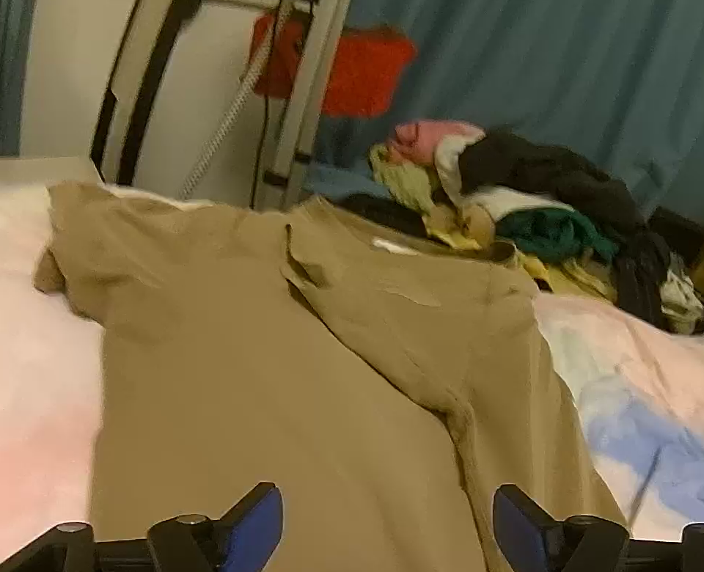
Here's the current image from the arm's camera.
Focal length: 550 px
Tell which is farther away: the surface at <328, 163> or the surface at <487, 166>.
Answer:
The surface at <328, 163>.
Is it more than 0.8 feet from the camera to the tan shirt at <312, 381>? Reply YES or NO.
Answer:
YES.
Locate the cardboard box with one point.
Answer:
Not visible.
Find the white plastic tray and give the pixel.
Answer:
Not visible.
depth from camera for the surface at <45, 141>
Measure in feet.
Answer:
5 feet.
